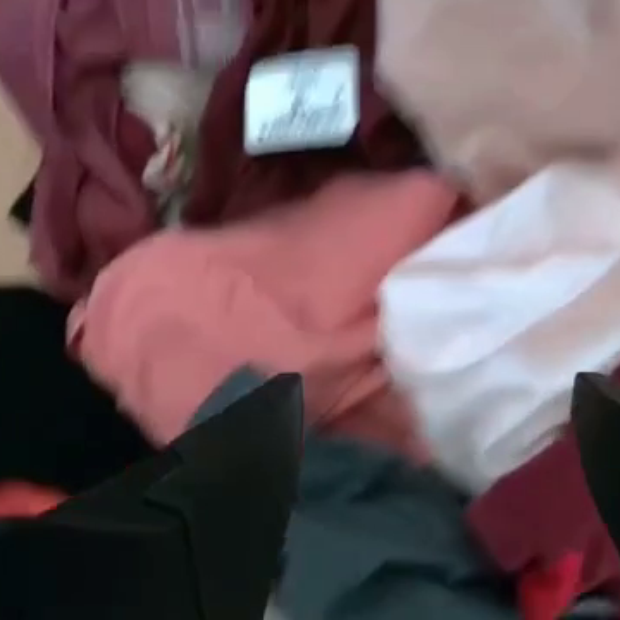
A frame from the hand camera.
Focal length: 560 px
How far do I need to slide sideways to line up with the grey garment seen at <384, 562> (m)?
Left 0.011 m.

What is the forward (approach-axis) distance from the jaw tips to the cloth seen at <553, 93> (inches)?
6.7 in.

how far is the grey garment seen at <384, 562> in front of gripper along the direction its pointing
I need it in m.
0.045 m.

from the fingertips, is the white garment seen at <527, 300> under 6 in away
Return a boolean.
True

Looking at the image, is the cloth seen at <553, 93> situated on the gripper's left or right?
Right.

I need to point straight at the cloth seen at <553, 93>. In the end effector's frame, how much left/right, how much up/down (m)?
Right 0.063 m, then up 0.059 m.

